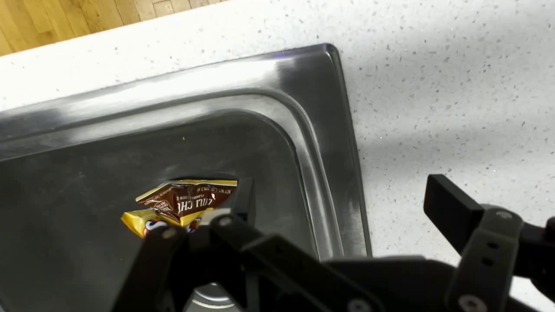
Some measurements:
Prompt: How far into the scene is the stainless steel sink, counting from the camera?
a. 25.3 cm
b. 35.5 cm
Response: b

